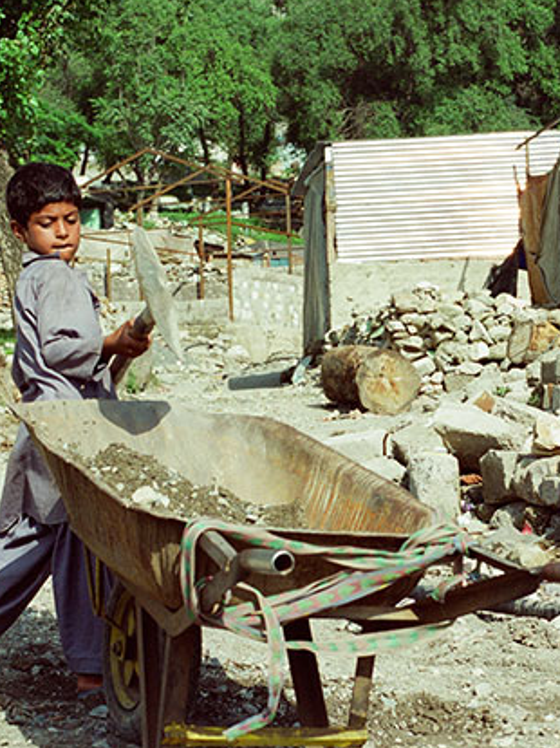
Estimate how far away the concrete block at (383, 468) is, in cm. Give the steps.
Edge pixels: (361, 460), (404, 484)
Actual span ≈ 29.9 cm
Apparent span = sqrt((404 - 361)^2 + (484 - 460)^2) = 49 px
Focal length ≈ 1260 px
Distance from the camera = focal length * actual span / apparent span = 1260 * 29.9 / 49 = 768.9 cm
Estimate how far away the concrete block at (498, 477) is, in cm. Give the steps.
Edge pixels: (498, 449), (498, 506)
Actual span ≈ 34.3 cm
Apparent span = 506 - 449 = 57 px
Distance from the camera = focal length * actual span / apparent span = 1260 * 34.3 / 57 = 758.2 cm
